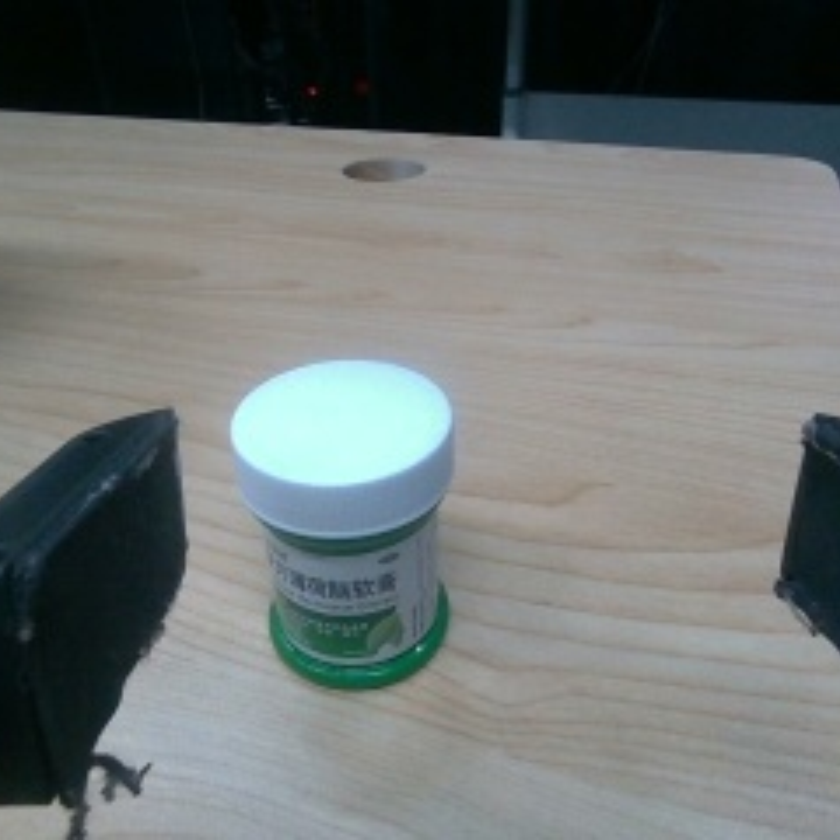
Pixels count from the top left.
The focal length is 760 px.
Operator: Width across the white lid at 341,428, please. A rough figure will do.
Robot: 37 mm
